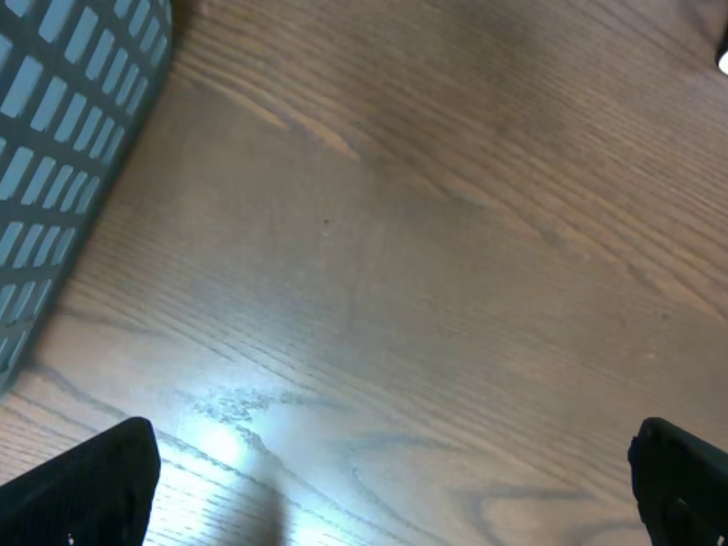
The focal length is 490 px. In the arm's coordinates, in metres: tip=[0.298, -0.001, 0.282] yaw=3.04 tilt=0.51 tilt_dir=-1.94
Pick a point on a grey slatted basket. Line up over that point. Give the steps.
Grey slatted basket: pixel (34, 73)
Where the gripper would land: (333, 329)
Offset right in the image ≈ -0.137 m
Offset up in the image ≈ 0.124 m
Image right, in the arm's axes = (cos(yaw), sin(yaw)) = (cos(3.04), sin(3.04)) = (-0.995, 0.101)
Image up, in the arm's axes = (-sin(yaw), cos(yaw)) = (-0.101, -0.995)
Move = offset right * image right + offset up * image up = -0.137 * (-0.995, 0.101) + 0.124 * (-0.101, -0.995) = (0.124, -0.137) m
Goal = tip + move = (0.298, -0.001) + (0.124, -0.137) = (0.422, -0.138) m
Distance to move = sqrt(0.124^2 + (-0.137)^2) = 0.185 m
Already lined up (within 0.02 m)? 0.185 >= 0.02, so no
